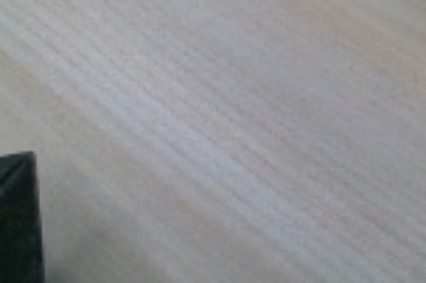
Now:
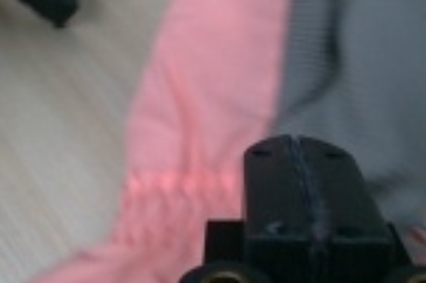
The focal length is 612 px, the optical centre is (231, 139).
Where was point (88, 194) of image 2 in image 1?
out of view
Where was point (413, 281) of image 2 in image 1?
on the gripper
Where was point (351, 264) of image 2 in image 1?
on the gripper
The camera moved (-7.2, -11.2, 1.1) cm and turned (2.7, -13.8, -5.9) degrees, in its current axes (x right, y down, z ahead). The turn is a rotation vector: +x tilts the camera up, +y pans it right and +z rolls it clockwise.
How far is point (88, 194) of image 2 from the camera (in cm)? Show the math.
Match in image 1: out of view, so can't triangulate
Estimated depth ≈ 19.0 cm
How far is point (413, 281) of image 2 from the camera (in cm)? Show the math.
Match in image 1: it moves with the camera, so can't triangulate
Estimated depth ≈ 7.5 cm
